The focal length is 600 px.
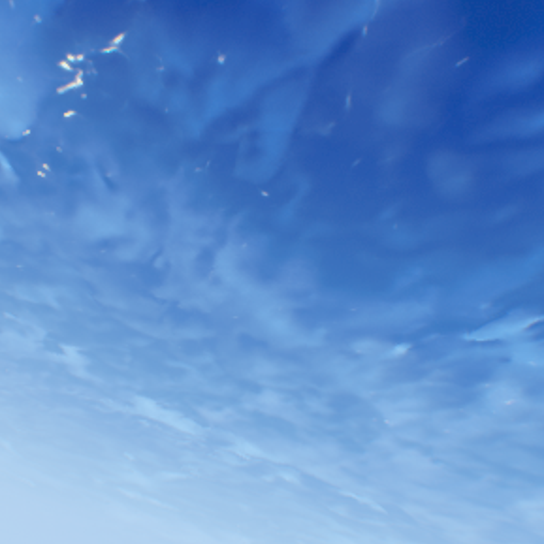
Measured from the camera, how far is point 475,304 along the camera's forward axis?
1231 cm

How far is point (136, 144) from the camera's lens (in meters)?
10.3

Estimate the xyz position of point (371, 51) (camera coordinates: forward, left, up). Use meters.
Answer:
(7.99, -1.22, 2.81)

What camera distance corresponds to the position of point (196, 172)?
10604 mm

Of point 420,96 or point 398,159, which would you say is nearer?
point 420,96

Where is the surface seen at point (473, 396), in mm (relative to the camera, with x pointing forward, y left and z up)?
(15775, -4933, -3143)

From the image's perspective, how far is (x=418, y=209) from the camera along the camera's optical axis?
10.3 meters

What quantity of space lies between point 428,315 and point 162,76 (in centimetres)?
740

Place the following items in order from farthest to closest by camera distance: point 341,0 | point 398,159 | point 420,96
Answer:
point 398,159 → point 420,96 → point 341,0

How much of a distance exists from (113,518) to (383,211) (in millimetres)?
51856

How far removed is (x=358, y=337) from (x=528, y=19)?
847cm

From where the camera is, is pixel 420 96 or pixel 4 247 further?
pixel 4 247

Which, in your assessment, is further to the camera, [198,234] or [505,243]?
[198,234]

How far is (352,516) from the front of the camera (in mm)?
29965

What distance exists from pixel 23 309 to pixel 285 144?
11436 mm

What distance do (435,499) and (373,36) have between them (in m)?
20.8

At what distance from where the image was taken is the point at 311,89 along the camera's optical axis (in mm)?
8651

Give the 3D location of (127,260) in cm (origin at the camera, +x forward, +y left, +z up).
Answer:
(1371, 343, 25)

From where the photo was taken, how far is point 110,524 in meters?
58.0

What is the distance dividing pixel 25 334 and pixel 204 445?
32.1ft

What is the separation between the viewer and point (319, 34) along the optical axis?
7.91 m

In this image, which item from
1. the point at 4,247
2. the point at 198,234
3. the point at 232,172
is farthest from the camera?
the point at 4,247

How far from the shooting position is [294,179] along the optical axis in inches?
405
